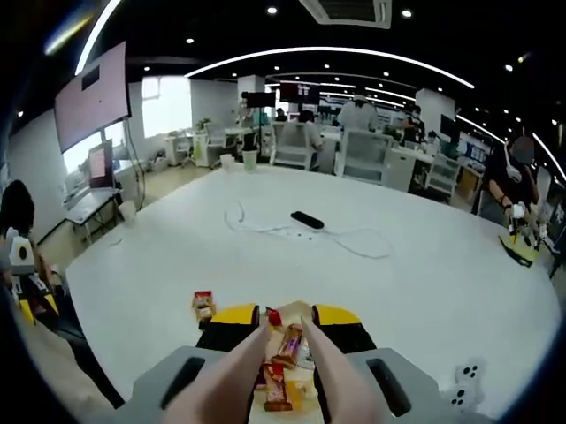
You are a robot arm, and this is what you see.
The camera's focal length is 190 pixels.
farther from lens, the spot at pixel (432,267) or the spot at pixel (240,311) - The spot at pixel (432,267).
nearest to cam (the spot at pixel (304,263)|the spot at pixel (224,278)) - The spot at pixel (224,278).
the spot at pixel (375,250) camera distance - 493 millimeters.
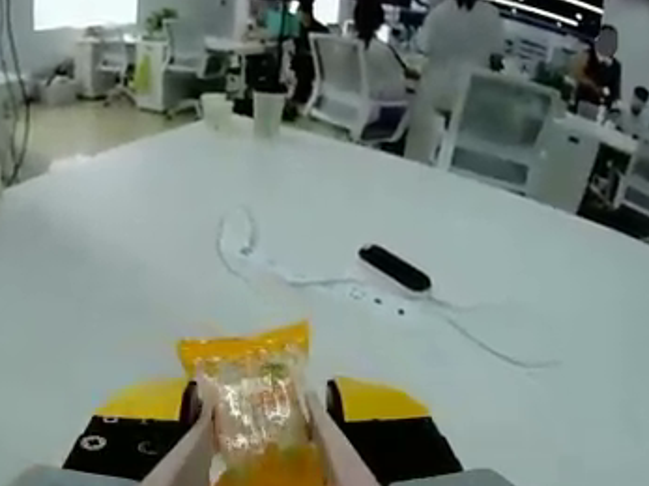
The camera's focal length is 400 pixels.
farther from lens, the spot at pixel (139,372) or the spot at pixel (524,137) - The spot at pixel (524,137).
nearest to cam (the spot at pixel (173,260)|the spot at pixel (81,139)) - The spot at pixel (173,260).
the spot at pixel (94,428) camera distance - 73 millimeters.
